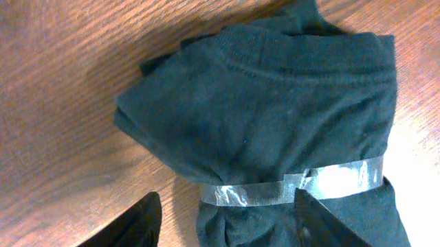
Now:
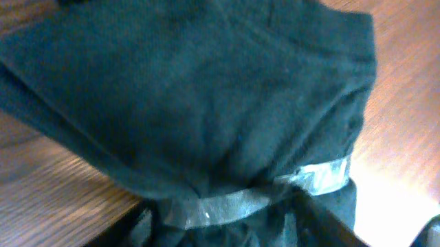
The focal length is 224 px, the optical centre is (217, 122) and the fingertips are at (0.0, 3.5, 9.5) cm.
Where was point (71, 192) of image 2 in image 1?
[161, 176]
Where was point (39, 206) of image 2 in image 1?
[145, 183]
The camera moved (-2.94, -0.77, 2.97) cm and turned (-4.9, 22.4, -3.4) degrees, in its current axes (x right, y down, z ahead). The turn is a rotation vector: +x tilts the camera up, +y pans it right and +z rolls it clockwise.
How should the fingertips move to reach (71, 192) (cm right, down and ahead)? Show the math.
Same point in image 1: (161, 176)
Lens distortion: small
Corrected for the turn = (161, 176) rotated by (4.9, -22.4, 3.4) degrees = (50, 158)
Disparity in y = 158 − 192 = -34 px
Pixels from centre = 158 − 122 = 36 px
Depth = (focal length × move down − pixels from centre × move ahead) / disparity = (224 × (-0.77) − 36 × 2.97) / (-34) = (-172.48 − 106.92) / (-34) = -279.4 / (-34) = 8.2 cm
Right of the camera = (x − centre x) × depth / focal length = (71 − 217) × 8.2 / 224 = -5.3 cm
Down from the camera = (y − centre y) × depth / focal length = (192 − 122) × 8.2 / 224 = 2.6 cm
Offset = (right, down, depth) − fingertips = (-5.3, 2.6, 8.2) − (0.0, 3.5, 9.5) = (-5.3, -0.9, -1.3) cm
Would closing now pinch that exact spot? no
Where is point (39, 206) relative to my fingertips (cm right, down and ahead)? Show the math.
Same point in image 1: (145, 183)
Lens distortion: small
Corrected for the turn = (145, 183) rotated by (4.9, -22.4, 3.4) degrees = (27, 167)
Disparity in y = 167 − 206 = -39 px
Pixels from centre = 167 − 122 = 45 px
Depth = (focal length × move down − pixels from centre × move ahead) / disparity = (224 × (-0.77) − 45 × 2.97) / (-39) = (-172.48 − 133.65) / (-39) = -306.13 / (-39) = 7.8 cm
Right of the camera = (x − centre x) × depth / focal length = (39 − 217) × 7.8 / 224 = -6.2 cm
Down from the camera = (y − centre y) × depth / focal length = (206 − 122) × 7.8 / 224 = 2.9 cm
Offset = (right, down, depth) − fingertips = (-6.2, 2.9, 7.8) − (0.0, 3.5, 9.5) = (-6.2, -0.6, -1.7) cm
Would closing now pinch that exact spot? no
